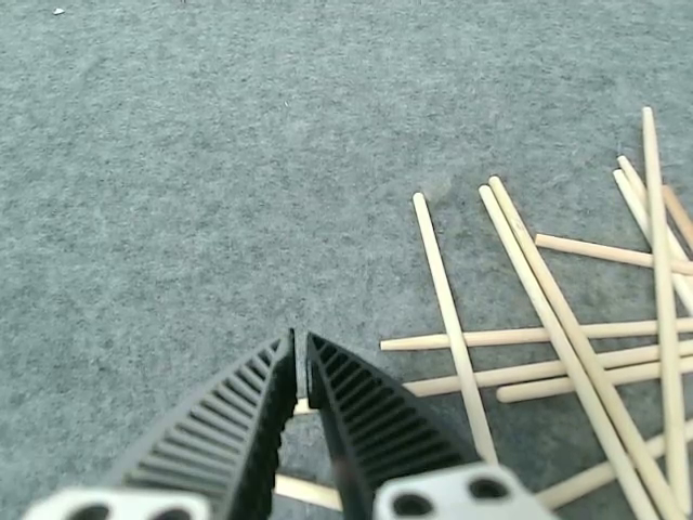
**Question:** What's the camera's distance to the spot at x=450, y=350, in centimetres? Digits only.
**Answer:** 18.0

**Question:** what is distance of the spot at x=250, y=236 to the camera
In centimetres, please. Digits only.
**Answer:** 21.7

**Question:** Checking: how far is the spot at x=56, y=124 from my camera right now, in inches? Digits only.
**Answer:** 10.7

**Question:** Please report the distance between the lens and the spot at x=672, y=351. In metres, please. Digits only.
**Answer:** 0.173

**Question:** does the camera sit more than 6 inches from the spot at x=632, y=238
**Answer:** yes

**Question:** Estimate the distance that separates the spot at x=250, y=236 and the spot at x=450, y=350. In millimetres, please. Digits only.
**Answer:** 99

